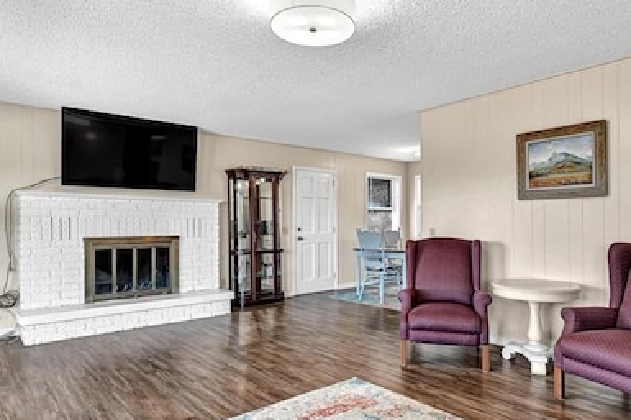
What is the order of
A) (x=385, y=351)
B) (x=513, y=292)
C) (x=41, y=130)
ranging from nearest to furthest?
(x=513, y=292) < (x=385, y=351) < (x=41, y=130)

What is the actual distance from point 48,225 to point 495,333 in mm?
4634

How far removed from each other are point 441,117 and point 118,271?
405 centimetres

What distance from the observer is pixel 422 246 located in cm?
404

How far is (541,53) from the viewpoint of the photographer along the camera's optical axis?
3.23 meters

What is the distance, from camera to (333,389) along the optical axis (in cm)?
294

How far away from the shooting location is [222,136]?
6290 mm

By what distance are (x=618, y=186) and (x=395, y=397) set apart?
93.8 inches

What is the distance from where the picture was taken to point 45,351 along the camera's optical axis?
159 inches

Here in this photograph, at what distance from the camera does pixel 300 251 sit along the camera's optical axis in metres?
7.00

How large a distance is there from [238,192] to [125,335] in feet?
7.99

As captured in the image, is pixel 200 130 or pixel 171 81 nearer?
pixel 171 81

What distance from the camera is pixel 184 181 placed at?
5710mm

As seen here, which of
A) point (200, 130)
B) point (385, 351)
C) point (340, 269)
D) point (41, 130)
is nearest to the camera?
point (385, 351)

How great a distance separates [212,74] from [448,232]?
2.77m

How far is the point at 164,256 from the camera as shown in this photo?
5.52 meters

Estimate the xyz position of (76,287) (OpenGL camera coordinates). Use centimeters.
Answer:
(-255, -85, -479)

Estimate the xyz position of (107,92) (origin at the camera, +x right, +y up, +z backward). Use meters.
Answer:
(-1.94, 1.09, -4.30)

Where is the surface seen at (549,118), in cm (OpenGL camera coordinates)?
(205, 79, -375)

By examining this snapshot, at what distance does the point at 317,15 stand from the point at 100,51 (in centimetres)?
186

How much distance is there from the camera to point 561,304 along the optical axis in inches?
140

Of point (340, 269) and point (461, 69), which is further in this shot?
point (340, 269)

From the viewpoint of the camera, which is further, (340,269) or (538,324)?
(340,269)
